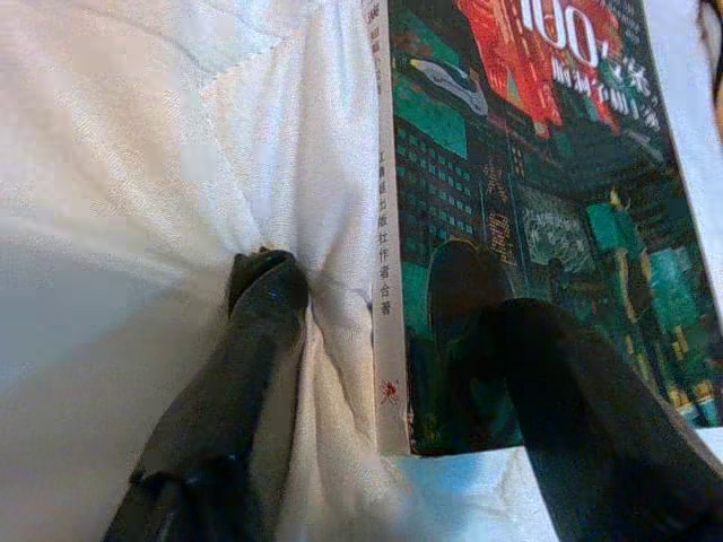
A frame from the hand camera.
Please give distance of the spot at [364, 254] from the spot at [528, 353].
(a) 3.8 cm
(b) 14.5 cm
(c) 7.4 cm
a
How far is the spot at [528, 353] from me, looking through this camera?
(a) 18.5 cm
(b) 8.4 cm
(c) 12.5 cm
b
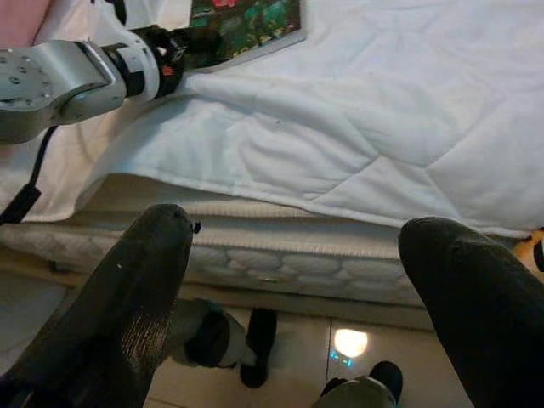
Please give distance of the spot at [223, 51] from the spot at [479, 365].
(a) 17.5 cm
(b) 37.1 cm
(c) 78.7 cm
b
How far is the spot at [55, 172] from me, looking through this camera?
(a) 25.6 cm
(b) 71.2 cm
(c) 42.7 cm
c
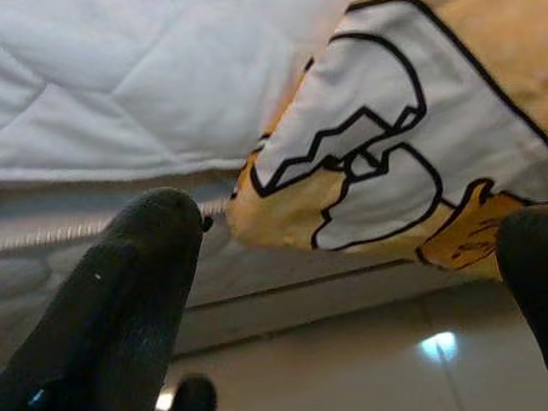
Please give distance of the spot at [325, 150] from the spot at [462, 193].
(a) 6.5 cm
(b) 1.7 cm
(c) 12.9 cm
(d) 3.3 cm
c
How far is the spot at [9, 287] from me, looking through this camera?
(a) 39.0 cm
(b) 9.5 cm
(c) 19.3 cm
a
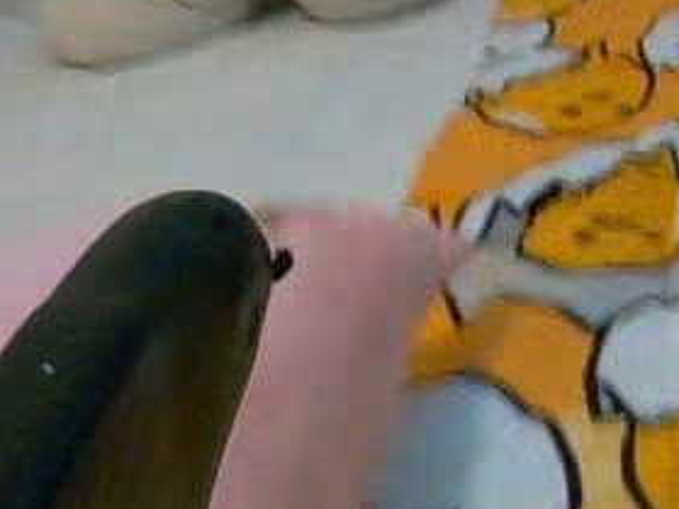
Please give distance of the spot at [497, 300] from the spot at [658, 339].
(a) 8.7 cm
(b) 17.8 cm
a
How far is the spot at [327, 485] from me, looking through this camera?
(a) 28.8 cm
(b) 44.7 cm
a
